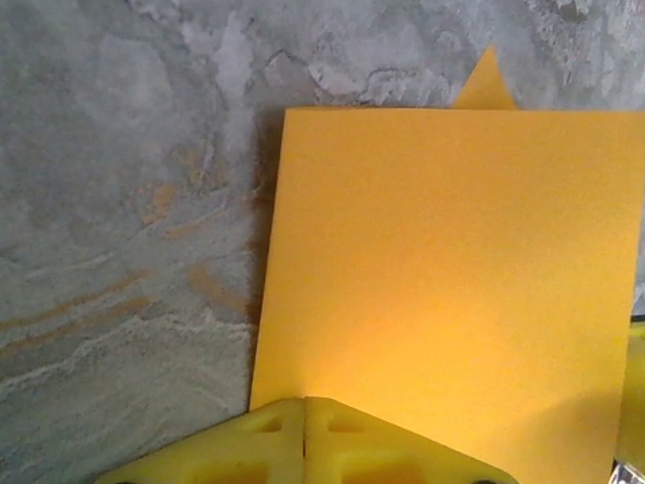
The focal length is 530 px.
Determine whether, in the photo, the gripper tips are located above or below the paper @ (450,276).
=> Below.
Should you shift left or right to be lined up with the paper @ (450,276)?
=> Right.
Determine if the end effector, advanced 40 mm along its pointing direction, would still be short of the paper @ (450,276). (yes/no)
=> no
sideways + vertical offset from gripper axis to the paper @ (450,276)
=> 28 mm right, then 20 mm up.
